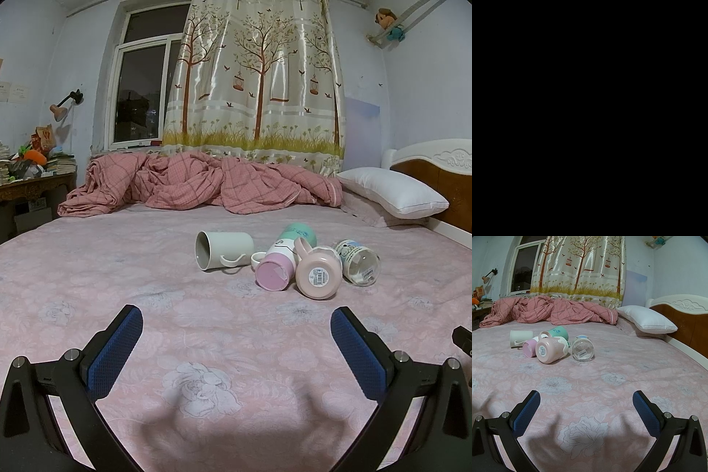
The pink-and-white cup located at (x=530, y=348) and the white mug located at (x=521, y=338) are 123 mm apart.
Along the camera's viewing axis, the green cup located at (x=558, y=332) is 461 mm out.
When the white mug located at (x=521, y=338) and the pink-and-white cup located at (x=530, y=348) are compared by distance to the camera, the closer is the pink-and-white cup.
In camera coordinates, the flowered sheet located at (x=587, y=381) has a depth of 283 mm.
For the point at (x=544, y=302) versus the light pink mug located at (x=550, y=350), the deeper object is the point at (x=544, y=302).
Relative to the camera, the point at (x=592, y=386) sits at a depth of 264 mm.
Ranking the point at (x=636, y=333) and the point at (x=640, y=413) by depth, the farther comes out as the point at (x=636, y=333).
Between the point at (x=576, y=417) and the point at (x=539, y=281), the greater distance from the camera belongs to the point at (x=539, y=281).
